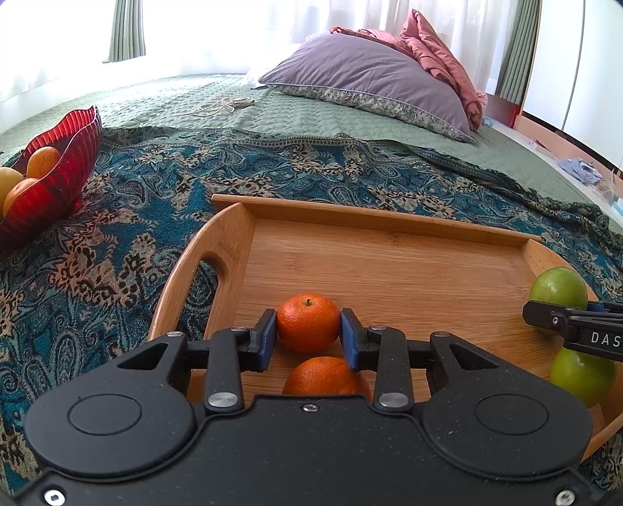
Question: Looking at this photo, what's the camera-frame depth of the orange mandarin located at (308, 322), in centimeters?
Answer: 13.9 cm.

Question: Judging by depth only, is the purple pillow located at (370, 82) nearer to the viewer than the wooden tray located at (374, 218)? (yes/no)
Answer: No.

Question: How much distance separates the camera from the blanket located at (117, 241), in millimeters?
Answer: 214 mm.

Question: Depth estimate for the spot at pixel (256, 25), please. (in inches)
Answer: 45.5 in.

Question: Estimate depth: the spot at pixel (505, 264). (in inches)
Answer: 9.9 in.

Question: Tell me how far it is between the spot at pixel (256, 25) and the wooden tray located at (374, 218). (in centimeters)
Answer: 146.0 cm.

